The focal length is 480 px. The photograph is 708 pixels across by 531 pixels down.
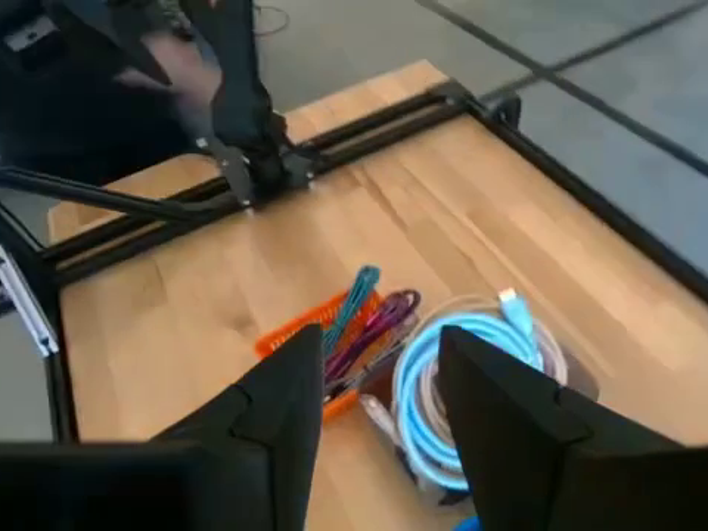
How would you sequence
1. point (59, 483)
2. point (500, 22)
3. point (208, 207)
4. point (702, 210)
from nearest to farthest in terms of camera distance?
point (59, 483) → point (208, 207) → point (702, 210) → point (500, 22)

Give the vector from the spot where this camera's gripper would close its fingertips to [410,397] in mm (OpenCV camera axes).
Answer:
(39, 91, 290)

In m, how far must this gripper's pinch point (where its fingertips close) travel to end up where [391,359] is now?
0.408

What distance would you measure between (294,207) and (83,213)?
0.347 metres

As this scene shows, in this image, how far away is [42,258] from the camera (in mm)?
660

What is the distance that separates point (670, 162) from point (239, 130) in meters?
1.871

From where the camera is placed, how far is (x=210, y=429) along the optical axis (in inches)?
2.38

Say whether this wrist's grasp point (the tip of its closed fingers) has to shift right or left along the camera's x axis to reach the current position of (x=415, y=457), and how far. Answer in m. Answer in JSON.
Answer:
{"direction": "right", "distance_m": 0.042}

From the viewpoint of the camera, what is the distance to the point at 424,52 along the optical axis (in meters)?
2.588

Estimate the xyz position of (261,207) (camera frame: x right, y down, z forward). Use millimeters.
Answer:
(-144, -91, 746)

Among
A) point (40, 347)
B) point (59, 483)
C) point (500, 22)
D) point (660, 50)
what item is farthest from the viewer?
point (500, 22)

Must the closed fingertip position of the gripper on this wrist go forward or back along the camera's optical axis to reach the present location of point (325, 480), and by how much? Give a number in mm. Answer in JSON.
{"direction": "forward", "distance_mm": 383}

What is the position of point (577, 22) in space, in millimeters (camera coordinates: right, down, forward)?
(1210, -1316, 2608)

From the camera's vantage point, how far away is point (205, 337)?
611mm

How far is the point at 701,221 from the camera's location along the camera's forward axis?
66.69 inches

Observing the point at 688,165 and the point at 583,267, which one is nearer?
the point at 583,267

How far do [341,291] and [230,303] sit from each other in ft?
0.490

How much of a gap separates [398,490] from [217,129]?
1.644ft

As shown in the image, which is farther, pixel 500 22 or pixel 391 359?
pixel 500 22

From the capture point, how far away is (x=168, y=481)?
3.4 centimetres

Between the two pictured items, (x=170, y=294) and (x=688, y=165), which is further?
(x=688, y=165)

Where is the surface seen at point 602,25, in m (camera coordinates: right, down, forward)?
(1.324, -1.279, 2.568)

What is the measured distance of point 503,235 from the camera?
665 millimetres

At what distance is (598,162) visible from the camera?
6.299 ft

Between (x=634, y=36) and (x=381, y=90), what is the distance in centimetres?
226.4

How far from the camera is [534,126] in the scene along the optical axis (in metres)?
2.106

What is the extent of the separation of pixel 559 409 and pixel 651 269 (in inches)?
25.20
